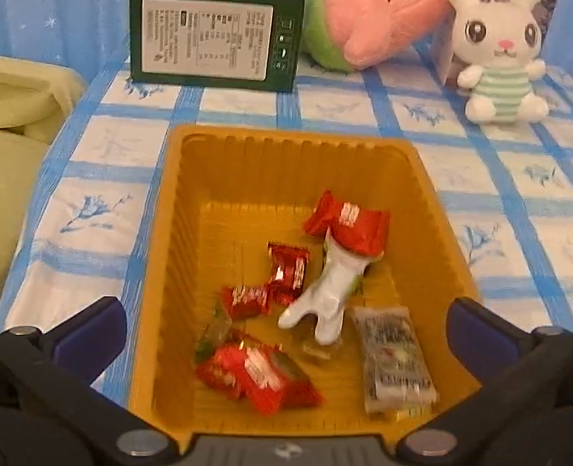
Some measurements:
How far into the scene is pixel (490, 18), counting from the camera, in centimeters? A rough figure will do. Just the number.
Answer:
54
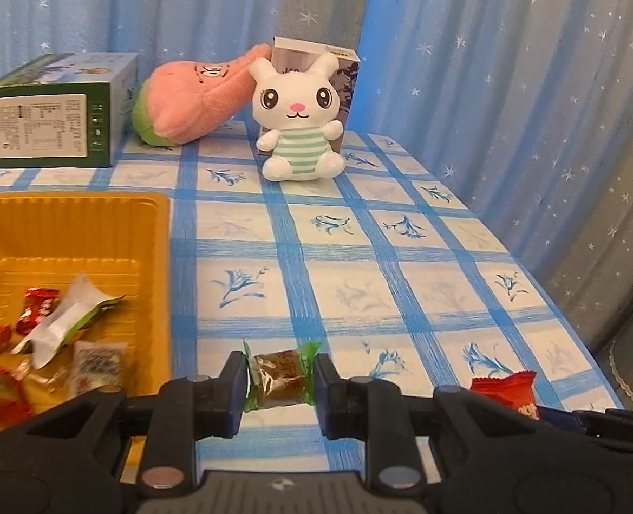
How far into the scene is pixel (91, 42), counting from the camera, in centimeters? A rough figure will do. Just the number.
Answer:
70
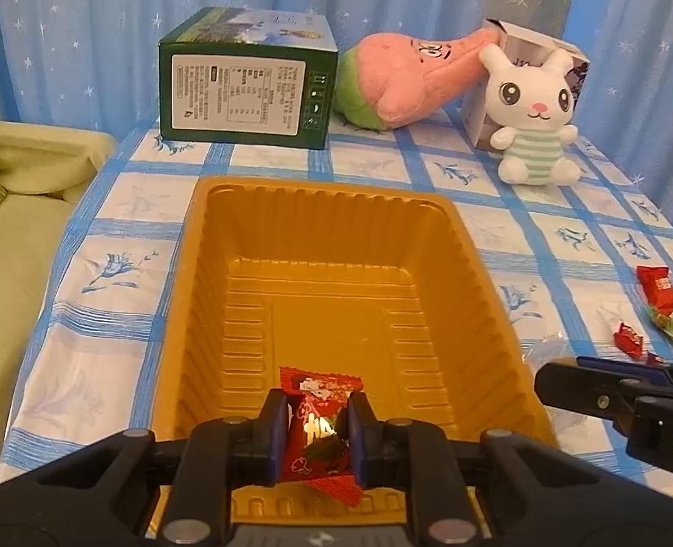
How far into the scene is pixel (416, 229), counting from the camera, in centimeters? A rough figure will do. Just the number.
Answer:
39
